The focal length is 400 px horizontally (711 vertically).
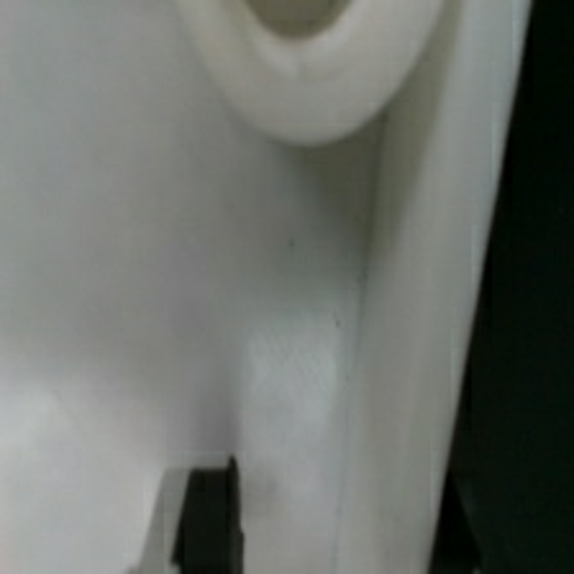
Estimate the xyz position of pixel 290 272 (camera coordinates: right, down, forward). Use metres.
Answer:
(0.000, -0.001, 0.090)

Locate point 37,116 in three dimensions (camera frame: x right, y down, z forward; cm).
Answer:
(-4.9, -1.8, 7.8)

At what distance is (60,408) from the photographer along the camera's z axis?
0.091m

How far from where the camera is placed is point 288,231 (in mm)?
88

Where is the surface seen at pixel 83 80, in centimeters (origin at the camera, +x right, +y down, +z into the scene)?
(-4.0, -2.2, 7.7)

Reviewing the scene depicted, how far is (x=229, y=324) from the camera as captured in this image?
91mm

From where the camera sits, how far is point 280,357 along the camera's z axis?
0.309 feet

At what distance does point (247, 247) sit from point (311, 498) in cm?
4.1

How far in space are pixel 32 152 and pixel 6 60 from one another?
10 mm

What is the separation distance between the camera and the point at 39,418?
91mm

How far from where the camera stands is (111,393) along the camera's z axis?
0.300 feet

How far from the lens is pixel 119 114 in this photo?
7.9 centimetres

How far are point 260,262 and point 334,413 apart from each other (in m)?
0.026

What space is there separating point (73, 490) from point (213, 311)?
0.040 m

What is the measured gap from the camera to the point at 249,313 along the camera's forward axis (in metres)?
0.091

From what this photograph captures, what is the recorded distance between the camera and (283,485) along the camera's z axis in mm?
102
